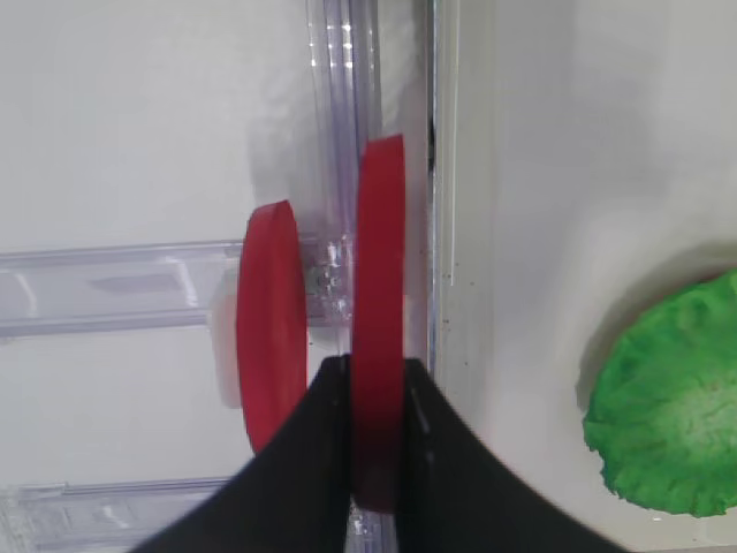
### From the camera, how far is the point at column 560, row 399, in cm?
24.3 cm

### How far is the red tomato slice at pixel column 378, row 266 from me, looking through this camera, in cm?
9.4 cm

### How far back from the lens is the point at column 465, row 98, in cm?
19.1 cm

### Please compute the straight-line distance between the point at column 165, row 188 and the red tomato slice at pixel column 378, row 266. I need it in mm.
134 mm

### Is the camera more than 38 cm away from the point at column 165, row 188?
no

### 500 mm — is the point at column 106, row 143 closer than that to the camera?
yes

